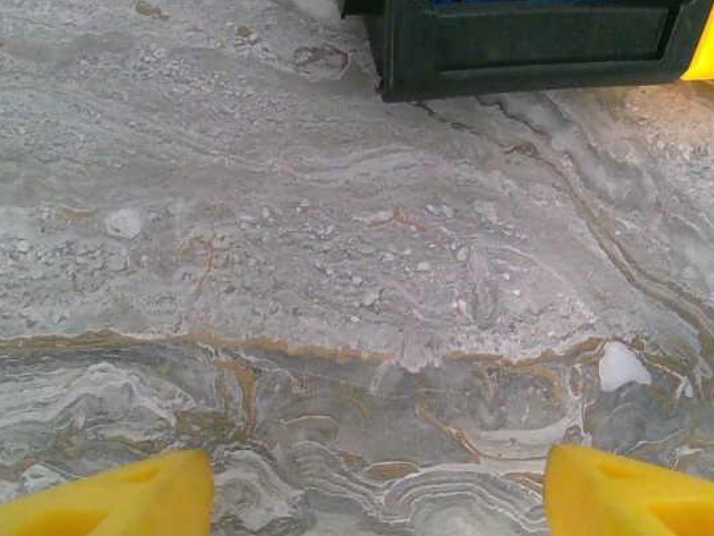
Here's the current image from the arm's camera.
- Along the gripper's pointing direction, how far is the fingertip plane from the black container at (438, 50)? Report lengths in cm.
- To be level with the black container at (438, 50), the gripper must still advance 10.9 centimeters.
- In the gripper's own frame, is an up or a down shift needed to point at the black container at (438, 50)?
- In the gripper's own frame, pointing straight at the black container at (438, 50) requires the gripper to move up.
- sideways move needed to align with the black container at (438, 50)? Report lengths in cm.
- Relative to the jaws, the side-to-side position of the black container at (438, 50) is 2.0 centimeters right.
